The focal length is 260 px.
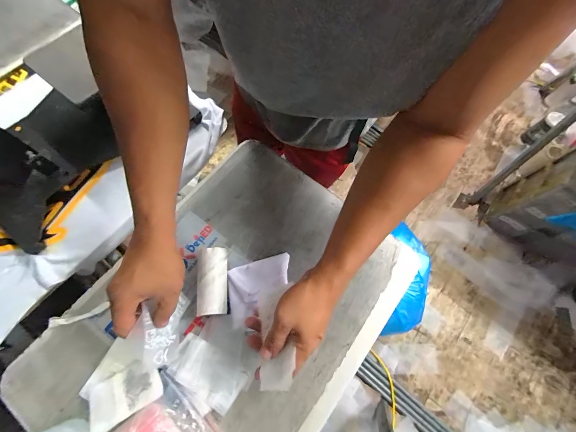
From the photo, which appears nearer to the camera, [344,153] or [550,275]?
[344,153]

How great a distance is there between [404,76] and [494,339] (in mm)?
1369

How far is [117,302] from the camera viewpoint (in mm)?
302

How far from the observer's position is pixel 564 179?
37.83 inches

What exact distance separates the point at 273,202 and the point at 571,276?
1.577 m

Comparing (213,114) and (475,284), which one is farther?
(475,284)

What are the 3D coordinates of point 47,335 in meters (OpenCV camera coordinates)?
(-0.365, 0.181, 0.401)

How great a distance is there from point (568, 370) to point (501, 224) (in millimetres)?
684

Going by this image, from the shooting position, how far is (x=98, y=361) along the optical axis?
0.393 meters

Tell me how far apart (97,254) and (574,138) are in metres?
2.085

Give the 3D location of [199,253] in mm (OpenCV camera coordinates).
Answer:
(-153, 64, 457)

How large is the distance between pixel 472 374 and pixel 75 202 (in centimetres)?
149.9

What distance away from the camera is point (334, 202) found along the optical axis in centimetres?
48.9

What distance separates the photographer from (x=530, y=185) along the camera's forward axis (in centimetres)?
111.1

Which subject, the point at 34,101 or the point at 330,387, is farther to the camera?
the point at 34,101

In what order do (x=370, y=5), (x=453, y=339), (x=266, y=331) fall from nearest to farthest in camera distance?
1. (x=370, y=5)
2. (x=266, y=331)
3. (x=453, y=339)

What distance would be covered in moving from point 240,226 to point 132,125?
0.779ft

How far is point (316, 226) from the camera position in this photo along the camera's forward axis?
475 mm

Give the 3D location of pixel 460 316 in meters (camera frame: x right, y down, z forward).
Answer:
(0.790, 0.462, 1.215)

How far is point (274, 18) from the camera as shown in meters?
0.278

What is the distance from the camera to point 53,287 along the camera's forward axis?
1.398 ft

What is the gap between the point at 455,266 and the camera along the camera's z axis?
1.290 m

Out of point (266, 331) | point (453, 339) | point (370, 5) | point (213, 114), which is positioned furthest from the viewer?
point (453, 339)
